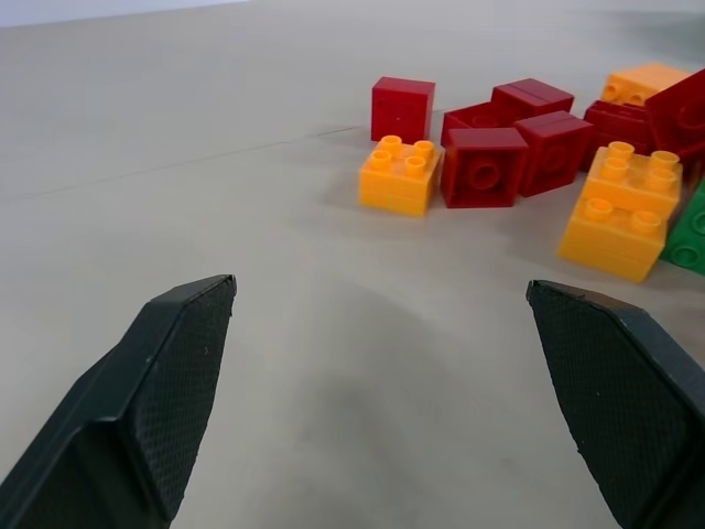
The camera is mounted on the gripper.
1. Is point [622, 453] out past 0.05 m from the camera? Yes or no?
Yes
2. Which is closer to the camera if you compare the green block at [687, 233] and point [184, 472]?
point [184, 472]
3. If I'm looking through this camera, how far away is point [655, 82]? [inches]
9.6
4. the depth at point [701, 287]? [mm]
173
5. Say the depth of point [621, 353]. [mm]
68
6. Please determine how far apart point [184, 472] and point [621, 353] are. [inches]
2.9
